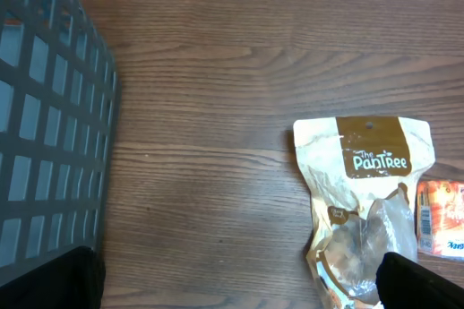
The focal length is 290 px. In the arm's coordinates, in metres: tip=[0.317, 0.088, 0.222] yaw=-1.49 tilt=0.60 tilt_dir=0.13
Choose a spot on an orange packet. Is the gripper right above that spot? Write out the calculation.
Orange packet: pixel (450, 214)
Spot straight below the gripper: (242, 222)
Error right in the picture ≈ 0.210 m
Error up in the picture ≈ 0.011 m
Picture right, in the arm's axes = (cos(yaw), sin(yaw)) = (cos(-1.49), sin(-1.49)) = (0.081, -0.997)
Picture up, in the arm's axes = (-sin(yaw), cos(yaw)) = (0.997, 0.081)
Move = error right · picture right + error up · picture up = 0.210 · (0.081, -0.997) + 0.011 · (0.997, 0.081) = (0.028, -0.208) m
Target = tip + move = (0.317, 0.088) + (0.028, -0.208) = (0.345, -0.120) m
Length of the move = √(0.028² + (-0.208)²) = 0.210 m
Lined up (within 0.02 m)? 0.210 ≥ 0.02, so no
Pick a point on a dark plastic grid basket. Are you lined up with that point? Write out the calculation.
Dark plastic grid basket: pixel (36, 86)
Spot straight below the gripper: (242, 222)
Error right in the picture ≈ -0.124 m
Error up in the picture ≈ 0.090 m
Picture right, in the arm's axes = (cos(yaw), sin(yaw)) = (cos(-1.49), sin(-1.49)) = (0.081, -0.997)
Picture up, in the arm's axes = (-sin(yaw), cos(yaw)) = (0.997, 0.081)
Move = error right · picture right + error up · picture up = -0.124 · (0.081, -0.997) + 0.090 · (0.997, 0.081) = (0.080, 0.131) m
Target = tip + move = (0.317, 0.088) + (0.080, 0.131) = (0.397, 0.219) m
Length of the move = √(0.080² + 0.131²) = 0.153 m
Lined up (within 0.02 m)? 0.153 ≥ 0.02, so no
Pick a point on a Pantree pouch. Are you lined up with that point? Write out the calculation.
Pantree pouch: pixel (365, 155)
Spot straight below the gripper: (242, 222)
Error right in the picture ≈ 0.119 m
Error up in the picture ≈ 0.068 m
Picture right, in the arm's axes = (cos(yaw), sin(yaw)) = (cos(-1.49), sin(-1.49)) = (0.081, -0.997)
Picture up, in the arm's axes = (-sin(yaw), cos(yaw)) = (0.997, 0.081)
Move = error right · picture right + error up · picture up = 0.119 · (0.081, -0.997) + 0.068 · (0.997, 0.081) = (0.077, -0.113) m
Target = tip + move = (0.317, 0.088) + (0.077, -0.113) = (0.394, -0.025) m
Length of the move = √(0.077² + (-0.113)²) = 0.137 m
Lined up (within 0.02 m)? 0.137 ≥ 0.02, so no
